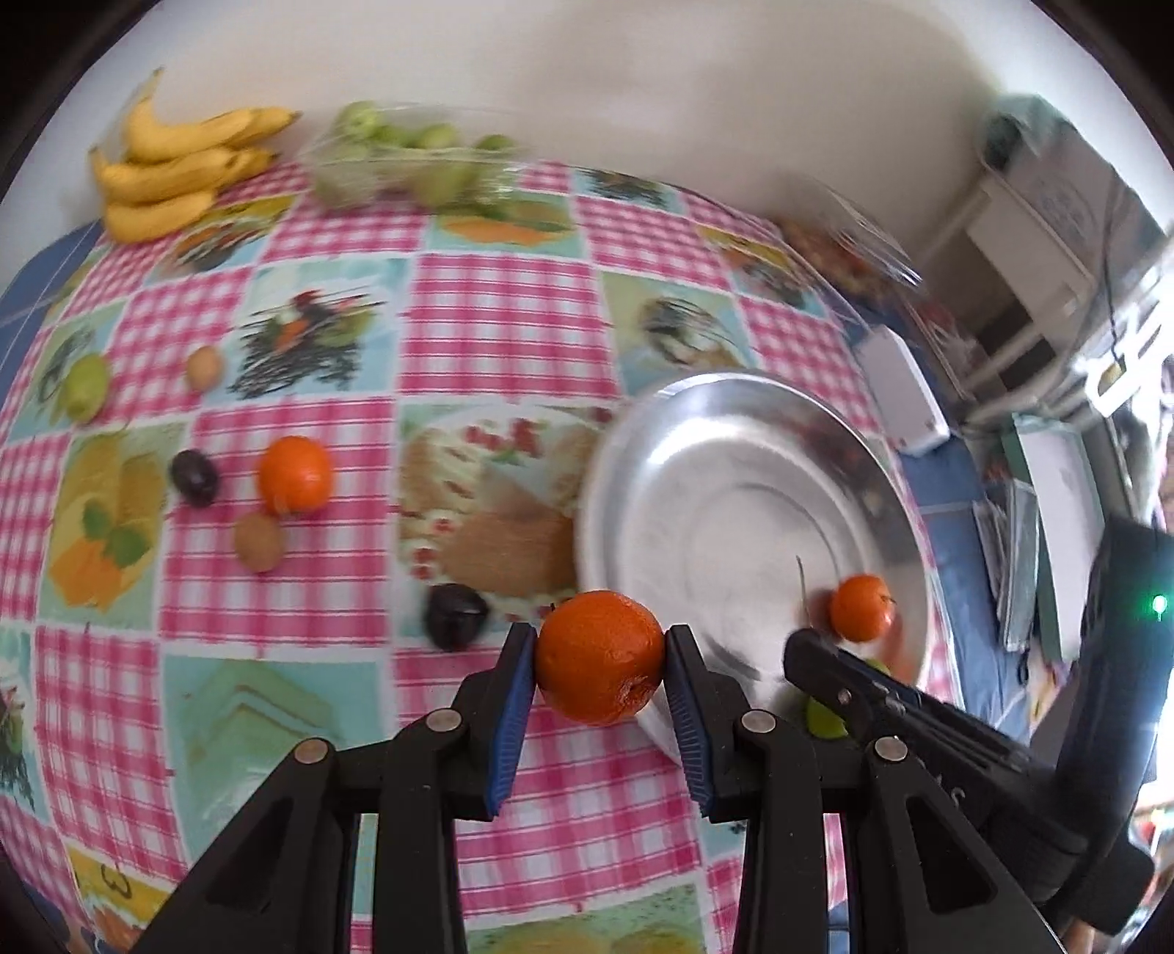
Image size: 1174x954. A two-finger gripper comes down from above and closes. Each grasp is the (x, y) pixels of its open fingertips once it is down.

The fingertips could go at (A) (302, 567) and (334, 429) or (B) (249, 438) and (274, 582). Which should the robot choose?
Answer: A

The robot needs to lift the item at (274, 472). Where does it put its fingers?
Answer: [[293, 423], [330, 563]]

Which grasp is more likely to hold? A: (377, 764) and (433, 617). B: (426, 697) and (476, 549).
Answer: B

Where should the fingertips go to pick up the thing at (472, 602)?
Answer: [[398, 625], [513, 618]]

